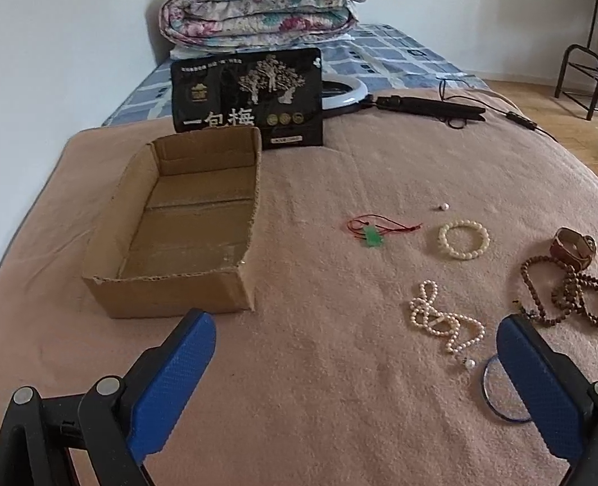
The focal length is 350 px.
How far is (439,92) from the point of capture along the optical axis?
2.161 feet

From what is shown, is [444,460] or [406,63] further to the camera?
[406,63]

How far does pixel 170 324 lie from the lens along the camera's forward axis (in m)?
0.306

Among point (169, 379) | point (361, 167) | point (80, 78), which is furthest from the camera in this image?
point (80, 78)

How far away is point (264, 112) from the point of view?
1.611 ft

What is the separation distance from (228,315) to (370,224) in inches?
7.22

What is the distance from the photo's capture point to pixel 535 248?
33.0 cm

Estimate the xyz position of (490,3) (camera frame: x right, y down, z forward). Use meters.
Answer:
(1.001, -1.309, 1.344)

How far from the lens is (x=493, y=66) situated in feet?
5.294

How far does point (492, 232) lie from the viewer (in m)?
0.354

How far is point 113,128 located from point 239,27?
67.6cm

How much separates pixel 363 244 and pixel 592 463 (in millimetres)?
326

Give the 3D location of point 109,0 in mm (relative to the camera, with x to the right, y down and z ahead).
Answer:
(-552, -629, 668)

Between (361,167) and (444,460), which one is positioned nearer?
(444,460)

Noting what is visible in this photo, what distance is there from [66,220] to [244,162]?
0.287 metres

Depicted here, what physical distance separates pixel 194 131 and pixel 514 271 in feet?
1.435

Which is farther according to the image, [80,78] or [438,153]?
[80,78]

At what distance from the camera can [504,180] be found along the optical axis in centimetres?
42.1

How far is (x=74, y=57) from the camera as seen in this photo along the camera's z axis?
22.45 inches

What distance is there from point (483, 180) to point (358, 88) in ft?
1.044

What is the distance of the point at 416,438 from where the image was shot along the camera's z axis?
21.7 cm

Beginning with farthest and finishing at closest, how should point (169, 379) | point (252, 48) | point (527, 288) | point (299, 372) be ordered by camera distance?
point (252, 48)
point (527, 288)
point (299, 372)
point (169, 379)

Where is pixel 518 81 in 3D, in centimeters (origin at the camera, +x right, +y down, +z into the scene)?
(135.1, -101.1, 168.2)
